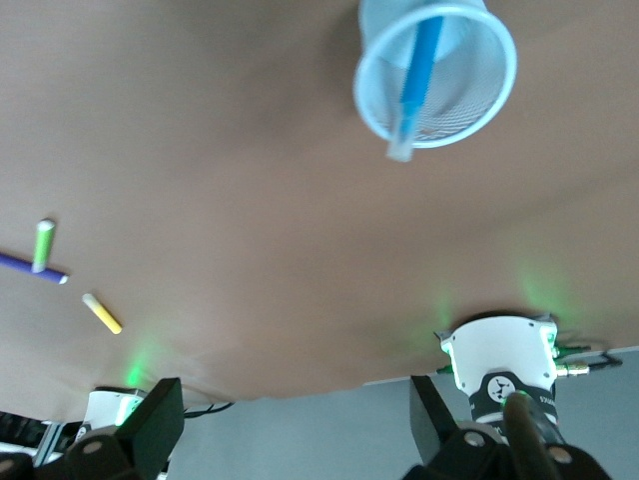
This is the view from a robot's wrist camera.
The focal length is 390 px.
Operator: How do I reposition the tool tip sideways and up or down so it's aimed at the blue marker @ column 417, row 75? Roughly is fine.
Robot: 73 millimetres to the right, 155 millimetres up.
Operator: Distance the end effector must still advance to draw level with the blue marker @ column 417, row 75? Roughly is fine.
Robot: 101 millimetres.
